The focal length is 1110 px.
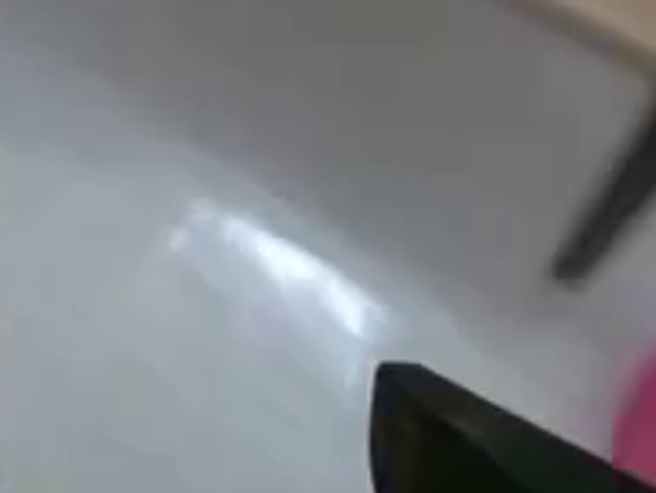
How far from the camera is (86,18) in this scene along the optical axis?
395 mm

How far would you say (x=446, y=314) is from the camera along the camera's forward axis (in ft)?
1.201

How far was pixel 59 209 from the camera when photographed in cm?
37.4

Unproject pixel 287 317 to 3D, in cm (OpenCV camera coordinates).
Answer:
(-1.5, 2.3, 36.5)

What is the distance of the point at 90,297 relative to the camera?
14.39 inches

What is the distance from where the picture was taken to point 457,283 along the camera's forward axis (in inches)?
14.52

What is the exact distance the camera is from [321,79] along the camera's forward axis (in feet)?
1.275

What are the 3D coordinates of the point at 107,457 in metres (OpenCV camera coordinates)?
(-0.071, 0.068, 0.351)

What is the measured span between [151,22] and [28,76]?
48 mm

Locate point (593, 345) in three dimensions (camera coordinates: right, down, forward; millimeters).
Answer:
(78, 30, 364)

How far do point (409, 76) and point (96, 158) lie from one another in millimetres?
110

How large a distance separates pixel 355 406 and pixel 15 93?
161 millimetres

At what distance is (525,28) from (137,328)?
16.5 centimetres

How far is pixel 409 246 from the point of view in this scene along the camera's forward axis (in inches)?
14.65

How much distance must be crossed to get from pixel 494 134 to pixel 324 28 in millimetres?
68

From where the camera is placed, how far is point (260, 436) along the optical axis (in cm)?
35.4

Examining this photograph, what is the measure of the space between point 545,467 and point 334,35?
0.321m

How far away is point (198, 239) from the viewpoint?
1.221 feet
